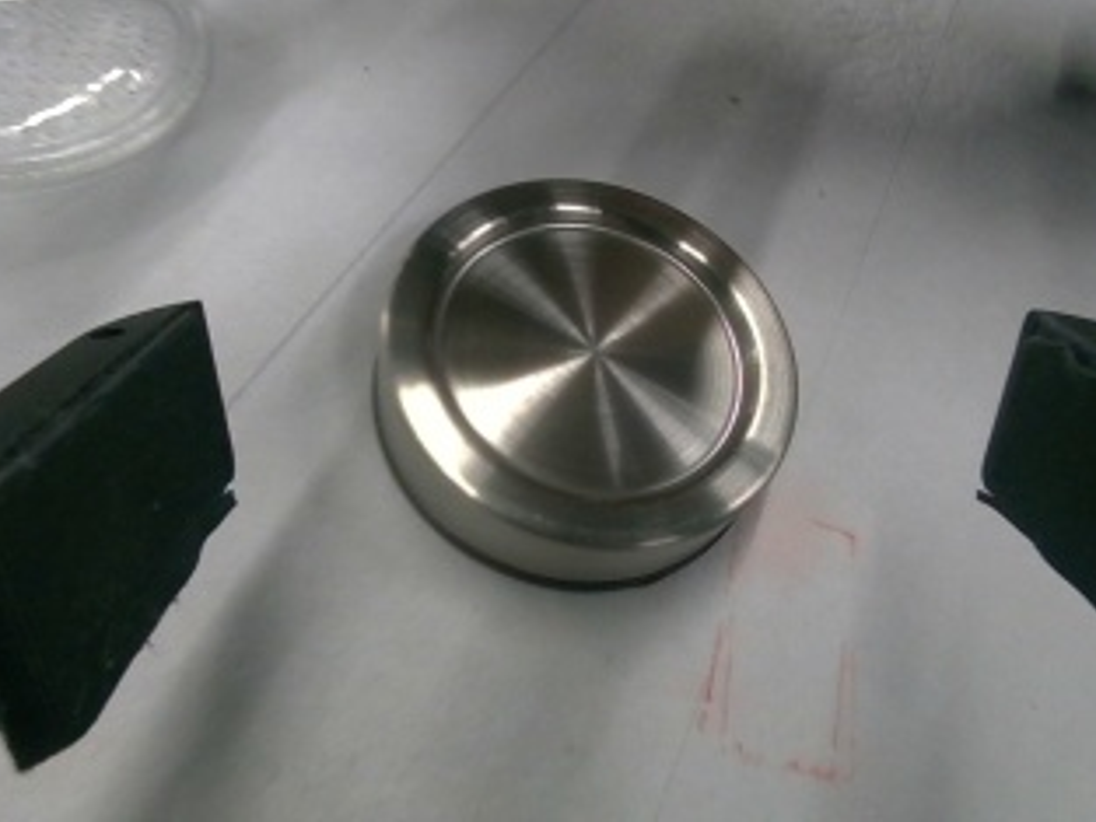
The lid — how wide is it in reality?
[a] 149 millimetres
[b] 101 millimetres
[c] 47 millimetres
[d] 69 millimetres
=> [d]
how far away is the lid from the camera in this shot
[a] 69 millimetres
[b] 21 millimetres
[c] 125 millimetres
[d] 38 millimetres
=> [c]
